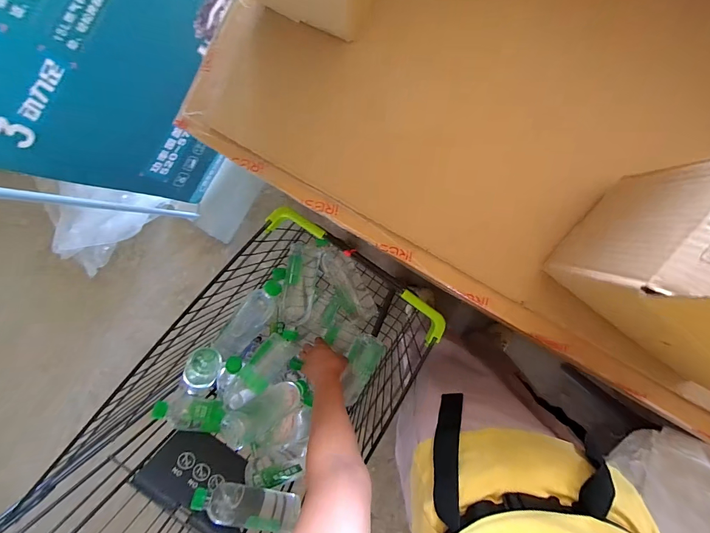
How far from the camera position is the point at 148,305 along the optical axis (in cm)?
132.2

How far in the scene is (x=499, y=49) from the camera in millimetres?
469

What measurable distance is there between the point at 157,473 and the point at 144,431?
0.318ft

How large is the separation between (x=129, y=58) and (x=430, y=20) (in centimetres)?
58.9

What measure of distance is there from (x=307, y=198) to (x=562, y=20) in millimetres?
404

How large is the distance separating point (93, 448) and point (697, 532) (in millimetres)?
1211

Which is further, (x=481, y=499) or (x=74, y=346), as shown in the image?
(x=74, y=346)

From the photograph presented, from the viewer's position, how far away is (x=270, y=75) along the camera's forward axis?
16.89 inches

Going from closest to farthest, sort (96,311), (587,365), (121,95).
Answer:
(587,365) < (121,95) < (96,311)

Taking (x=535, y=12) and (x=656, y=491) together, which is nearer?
(x=535, y=12)

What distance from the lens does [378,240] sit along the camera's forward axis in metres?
0.446

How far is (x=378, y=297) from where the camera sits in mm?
767

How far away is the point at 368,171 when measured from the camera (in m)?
0.527

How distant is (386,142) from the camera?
1.681 feet

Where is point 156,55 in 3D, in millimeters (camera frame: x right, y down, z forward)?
(-410, -437, 716)

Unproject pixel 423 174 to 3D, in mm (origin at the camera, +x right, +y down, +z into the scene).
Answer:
(109, -147, 553)

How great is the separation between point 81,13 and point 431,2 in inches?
21.64

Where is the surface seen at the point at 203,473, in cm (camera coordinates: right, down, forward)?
(-30.5, 41.6, 69.6)

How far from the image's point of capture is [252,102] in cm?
43.5

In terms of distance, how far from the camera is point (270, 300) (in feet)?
2.311

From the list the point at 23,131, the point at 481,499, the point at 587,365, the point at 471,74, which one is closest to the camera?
the point at 481,499

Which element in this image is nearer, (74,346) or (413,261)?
(413,261)

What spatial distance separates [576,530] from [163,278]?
1370mm
